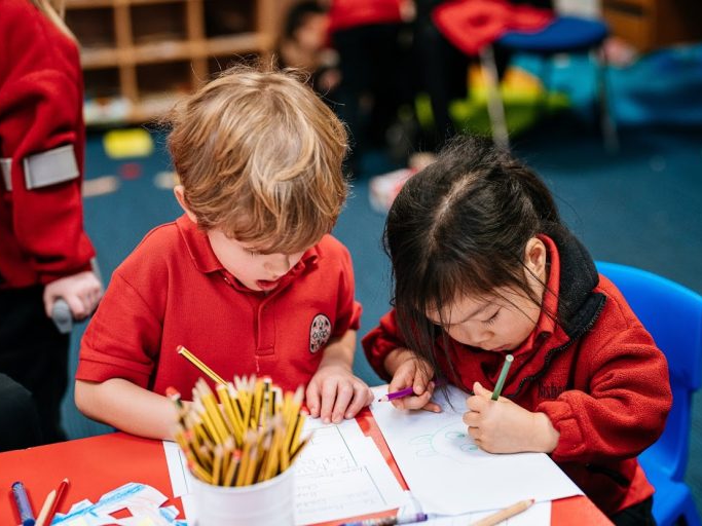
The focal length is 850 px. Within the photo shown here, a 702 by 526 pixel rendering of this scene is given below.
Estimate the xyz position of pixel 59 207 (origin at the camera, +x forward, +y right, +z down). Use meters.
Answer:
(1.39, -0.48, -0.09)

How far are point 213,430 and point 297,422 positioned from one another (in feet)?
0.24

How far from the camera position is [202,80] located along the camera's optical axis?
1.15m

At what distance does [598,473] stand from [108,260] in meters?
2.28

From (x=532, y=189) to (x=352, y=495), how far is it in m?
0.47

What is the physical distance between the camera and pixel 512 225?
1.06 m

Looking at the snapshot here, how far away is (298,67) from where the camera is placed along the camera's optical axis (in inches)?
47.1

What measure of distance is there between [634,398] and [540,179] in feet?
1.04

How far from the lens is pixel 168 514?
2.88 feet

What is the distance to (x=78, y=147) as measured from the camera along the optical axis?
4.77 feet

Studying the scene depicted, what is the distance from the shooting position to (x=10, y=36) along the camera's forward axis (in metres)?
1.31

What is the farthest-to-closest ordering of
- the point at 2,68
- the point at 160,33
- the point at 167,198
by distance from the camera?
the point at 160,33
the point at 167,198
the point at 2,68

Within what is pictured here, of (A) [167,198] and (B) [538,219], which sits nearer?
(B) [538,219]

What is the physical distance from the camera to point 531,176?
113 cm

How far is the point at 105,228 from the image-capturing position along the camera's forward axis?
3.32 m

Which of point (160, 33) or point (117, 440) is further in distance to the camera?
point (160, 33)

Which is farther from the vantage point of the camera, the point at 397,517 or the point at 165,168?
the point at 165,168

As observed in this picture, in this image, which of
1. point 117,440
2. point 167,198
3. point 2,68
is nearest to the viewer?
point 117,440

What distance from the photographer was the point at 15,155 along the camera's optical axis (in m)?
1.33

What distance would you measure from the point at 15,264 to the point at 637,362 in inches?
39.2

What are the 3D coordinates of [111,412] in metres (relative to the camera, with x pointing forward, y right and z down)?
(1.05, -0.29, 0.18)

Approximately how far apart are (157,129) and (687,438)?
0.92m

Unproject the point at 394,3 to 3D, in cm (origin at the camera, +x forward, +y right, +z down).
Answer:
(363, 18, -111)
